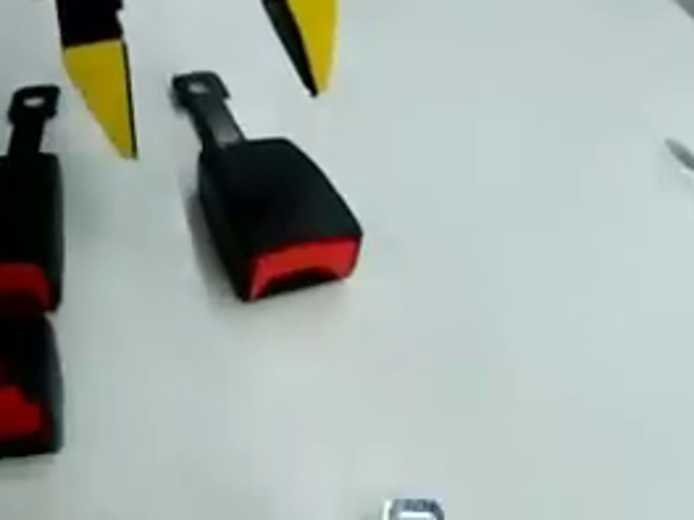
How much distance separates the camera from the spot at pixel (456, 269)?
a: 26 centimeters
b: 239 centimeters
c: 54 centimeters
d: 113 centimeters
a
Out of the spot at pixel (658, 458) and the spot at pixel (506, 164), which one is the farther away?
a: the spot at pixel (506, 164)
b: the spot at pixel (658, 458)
a
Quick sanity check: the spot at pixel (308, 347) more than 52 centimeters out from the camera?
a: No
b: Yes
a
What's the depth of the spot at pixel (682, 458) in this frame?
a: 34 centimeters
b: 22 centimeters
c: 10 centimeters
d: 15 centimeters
b
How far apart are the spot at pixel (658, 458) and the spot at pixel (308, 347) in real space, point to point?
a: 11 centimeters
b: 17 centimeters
b
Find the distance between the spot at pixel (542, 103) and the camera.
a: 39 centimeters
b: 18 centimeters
a
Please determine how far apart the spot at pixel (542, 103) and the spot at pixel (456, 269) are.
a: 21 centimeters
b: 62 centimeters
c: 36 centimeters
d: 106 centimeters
a
